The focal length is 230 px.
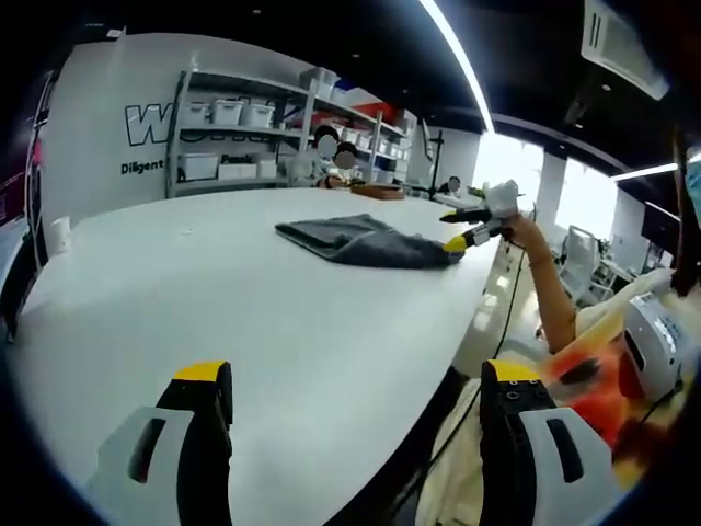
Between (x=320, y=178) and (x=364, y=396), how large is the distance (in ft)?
5.729

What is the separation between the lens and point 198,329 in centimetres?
21.1

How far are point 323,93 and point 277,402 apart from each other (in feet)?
10.546

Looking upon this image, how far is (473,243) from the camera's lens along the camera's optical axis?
1.362ft

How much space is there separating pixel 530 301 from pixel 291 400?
2924 millimetres

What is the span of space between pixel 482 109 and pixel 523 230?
174.21 inches

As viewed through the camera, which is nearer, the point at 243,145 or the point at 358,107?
the point at 243,145

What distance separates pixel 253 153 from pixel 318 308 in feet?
9.760

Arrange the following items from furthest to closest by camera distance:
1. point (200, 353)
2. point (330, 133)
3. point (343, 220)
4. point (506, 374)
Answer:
point (330, 133) → point (343, 220) → point (200, 353) → point (506, 374)

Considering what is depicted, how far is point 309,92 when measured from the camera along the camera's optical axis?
7.150 feet

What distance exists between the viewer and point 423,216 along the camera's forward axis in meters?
1.105

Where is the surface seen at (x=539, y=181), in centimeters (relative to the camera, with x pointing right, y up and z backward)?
(443.8, 196.8, -403.0)

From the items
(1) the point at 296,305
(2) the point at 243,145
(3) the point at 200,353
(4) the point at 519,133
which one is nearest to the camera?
(3) the point at 200,353

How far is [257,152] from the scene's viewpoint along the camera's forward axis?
2.588 meters

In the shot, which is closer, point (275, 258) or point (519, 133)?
point (275, 258)

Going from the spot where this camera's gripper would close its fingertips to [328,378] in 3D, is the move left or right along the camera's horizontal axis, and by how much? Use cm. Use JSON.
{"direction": "left", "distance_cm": 2.2}

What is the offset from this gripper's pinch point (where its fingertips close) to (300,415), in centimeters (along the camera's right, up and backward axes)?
(-4.1, -7.1, -2.8)

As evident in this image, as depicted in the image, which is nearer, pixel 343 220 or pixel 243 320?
pixel 243 320

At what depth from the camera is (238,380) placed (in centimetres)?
16.8

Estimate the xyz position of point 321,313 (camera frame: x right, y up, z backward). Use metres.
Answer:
(-0.042, -0.063, -0.285)

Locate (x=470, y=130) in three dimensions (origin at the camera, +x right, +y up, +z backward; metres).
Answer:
(2.893, 3.314, -4.627)

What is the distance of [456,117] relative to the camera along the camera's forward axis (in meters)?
4.567

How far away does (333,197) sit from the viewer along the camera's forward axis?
118.2 centimetres

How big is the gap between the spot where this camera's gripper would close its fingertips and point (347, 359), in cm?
10.7

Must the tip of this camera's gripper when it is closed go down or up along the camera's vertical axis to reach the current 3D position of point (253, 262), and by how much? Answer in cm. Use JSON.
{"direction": "up", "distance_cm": 5.2}

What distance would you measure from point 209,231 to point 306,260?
0.288m

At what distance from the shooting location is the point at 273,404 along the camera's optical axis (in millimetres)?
156
